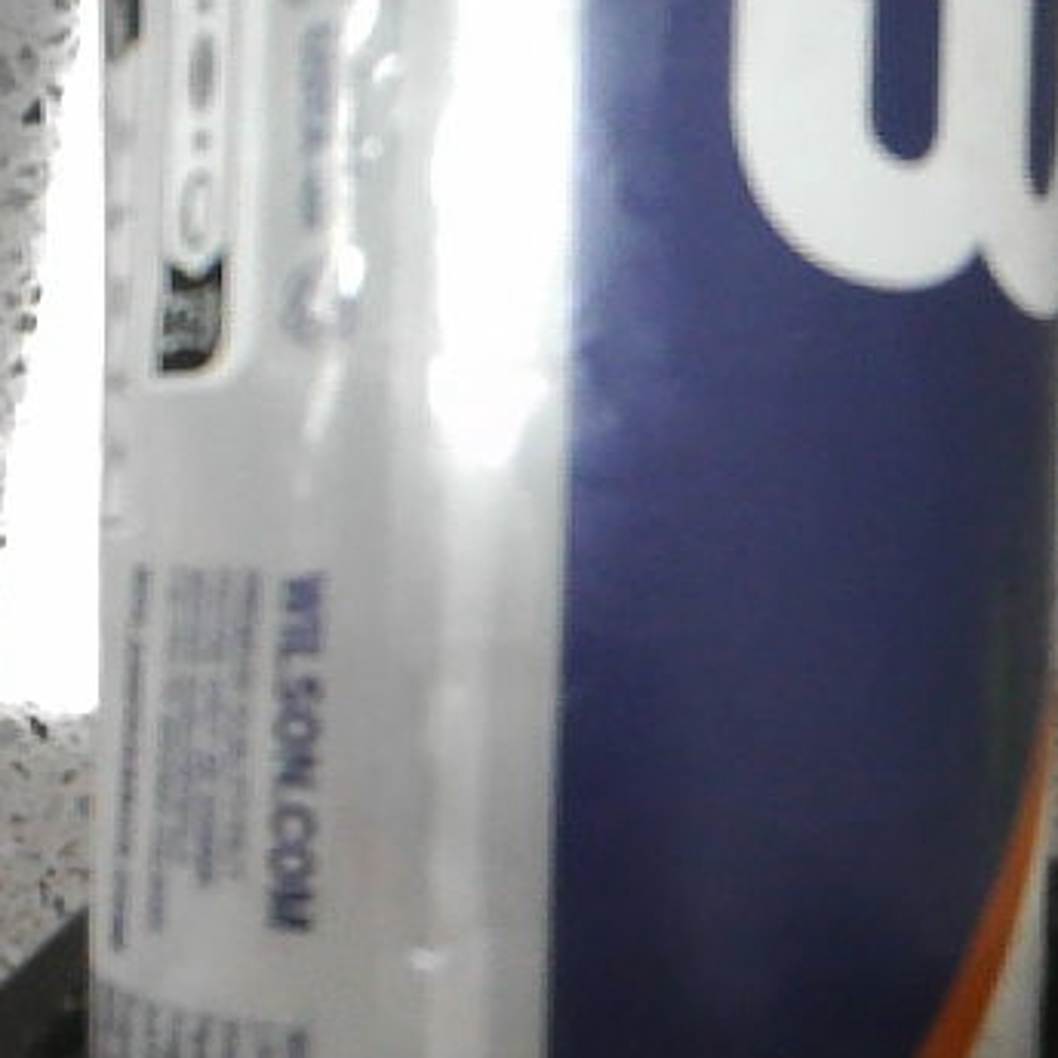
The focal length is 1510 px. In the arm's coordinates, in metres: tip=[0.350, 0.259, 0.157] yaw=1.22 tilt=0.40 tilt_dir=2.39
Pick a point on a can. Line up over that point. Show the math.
Can: pixel (588, 293)
Spot straight below the gripper: (585, 979)
Offset right in the image ≈ -0.006 m
Offset up in the image ≈ 0.045 m
Image right, in the arm's axes = (cos(yaw), sin(yaw)) = (cos(1.22), sin(1.22)) = (0.344, 0.939)
Image up, in the arm's axes = (-sin(yaw), cos(yaw)) = (-0.939, 0.344)
Move = offset right * image right + offset up * image up = -0.006 * (0.344, 0.939) + 0.045 * (-0.939, 0.344) = (-0.044, 0.010) m
Target = tip + move = (0.350, 0.259) + (-0.044, 0.010) = (0.306, 0.269) m
Distance to move = sqrt((-0.044)^2 + 0.010^2) = 0.045 m
Lined up before the move (within 0.02 m)? 0.045 >= 0.02, so no
